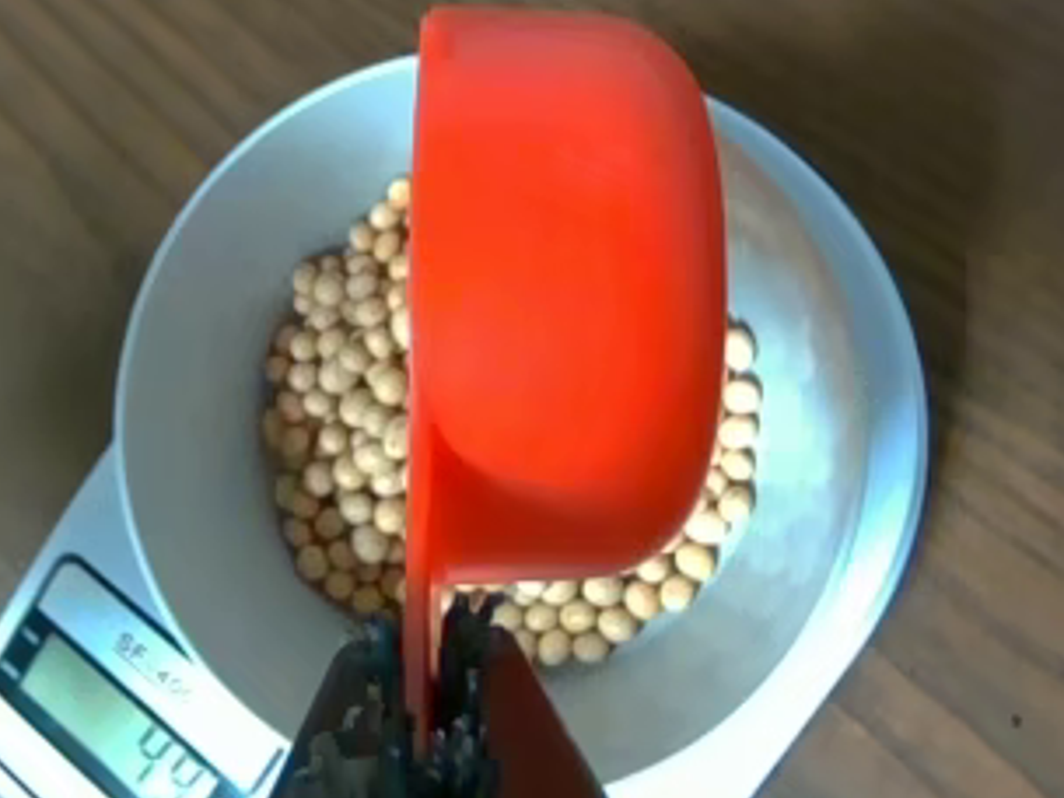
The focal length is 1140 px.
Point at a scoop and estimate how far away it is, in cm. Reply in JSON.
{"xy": [565, 309], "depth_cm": 9.1}
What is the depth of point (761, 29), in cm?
25.5
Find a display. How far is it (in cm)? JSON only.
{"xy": [113, 729], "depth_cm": 25.7}
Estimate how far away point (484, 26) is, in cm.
10.4
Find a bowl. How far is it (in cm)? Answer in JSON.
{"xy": [278, 204], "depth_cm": 20.5}
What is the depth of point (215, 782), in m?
0.25
